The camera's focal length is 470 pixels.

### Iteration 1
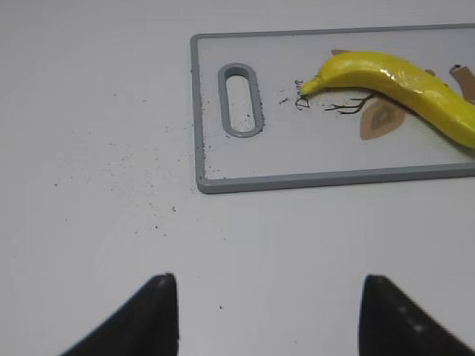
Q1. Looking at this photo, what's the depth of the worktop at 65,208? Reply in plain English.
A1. Approximately 416 millimetres.

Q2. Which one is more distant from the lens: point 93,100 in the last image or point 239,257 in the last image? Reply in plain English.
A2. Point 93,100 in the last image is farther.

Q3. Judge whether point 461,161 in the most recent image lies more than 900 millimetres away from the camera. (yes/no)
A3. no


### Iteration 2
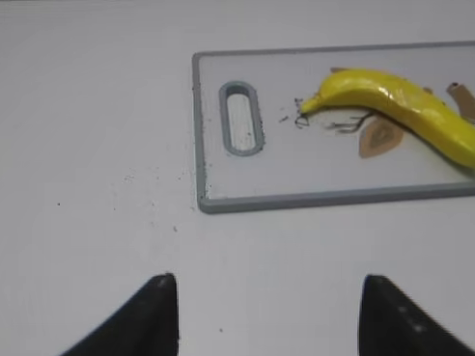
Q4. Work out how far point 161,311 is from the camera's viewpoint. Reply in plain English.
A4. The depth is 102 millimetres.

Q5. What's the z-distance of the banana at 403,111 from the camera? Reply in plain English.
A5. I'd say 463 millimetres.

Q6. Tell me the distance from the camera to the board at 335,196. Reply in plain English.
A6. That's 424 millimetres.


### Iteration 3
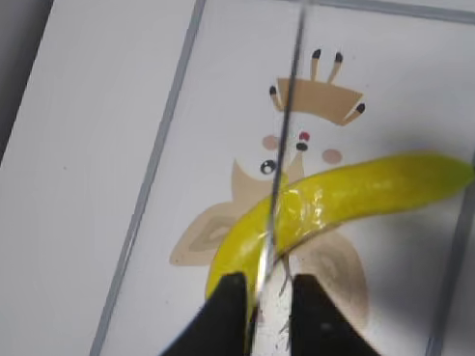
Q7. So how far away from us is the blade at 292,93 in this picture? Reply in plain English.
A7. The camera is 324 millimetres from the blade at 292,93.


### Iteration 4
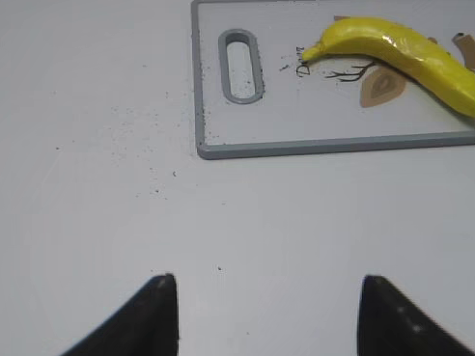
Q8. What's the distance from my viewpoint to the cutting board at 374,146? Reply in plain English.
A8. Roughly 423 millimetres from the viewpoint.

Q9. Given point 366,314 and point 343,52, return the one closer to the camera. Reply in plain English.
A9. point 366,314

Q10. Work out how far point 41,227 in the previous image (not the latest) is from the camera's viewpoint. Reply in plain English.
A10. I'd say 391 millimetres.

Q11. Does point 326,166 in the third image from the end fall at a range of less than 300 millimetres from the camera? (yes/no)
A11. no

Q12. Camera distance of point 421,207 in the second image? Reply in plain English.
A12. I'd estimate 421 millimetres.

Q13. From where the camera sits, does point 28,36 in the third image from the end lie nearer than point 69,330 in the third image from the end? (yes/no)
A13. no

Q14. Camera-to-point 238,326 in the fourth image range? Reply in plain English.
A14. Depth: 335 millimetres.

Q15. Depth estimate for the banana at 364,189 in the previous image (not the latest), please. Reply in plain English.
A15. It's roughly 269 millimetres from the lens.

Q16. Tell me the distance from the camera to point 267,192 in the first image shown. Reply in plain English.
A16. The depth is 421 millimetres.

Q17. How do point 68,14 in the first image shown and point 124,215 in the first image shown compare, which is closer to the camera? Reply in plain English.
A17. Looks like point 124,215 in the first image shown.

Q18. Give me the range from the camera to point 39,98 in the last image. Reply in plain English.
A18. Maybe 476 millimetres.

